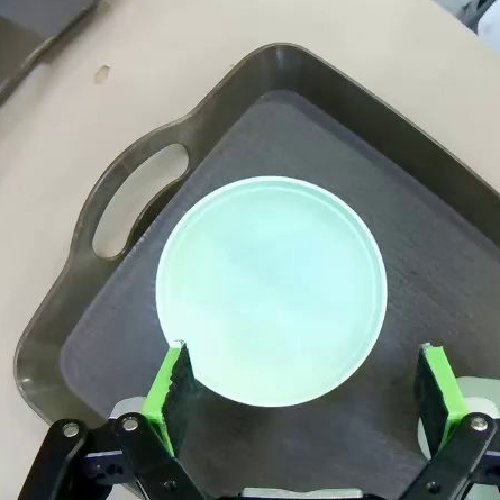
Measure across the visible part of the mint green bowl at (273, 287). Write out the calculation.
Actual size ≈ 11.2 cm
Opposite edges: (201, 200), (344, 381)
Size in pixels = √((344 − 201)² + (381 − 200)²) = 231 px
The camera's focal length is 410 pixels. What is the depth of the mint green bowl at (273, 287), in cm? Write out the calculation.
Distance = focal length × actual size / size in pixels = 410 × 11.2 / 231 = 19.9 cm
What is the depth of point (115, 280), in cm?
23.2
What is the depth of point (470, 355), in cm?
25.2
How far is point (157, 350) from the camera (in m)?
0.227
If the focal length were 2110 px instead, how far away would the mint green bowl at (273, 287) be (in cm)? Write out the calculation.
Distance = focal length × actual size / size in pixels = 2110 × 11.2 / 231 = 102.3 cm
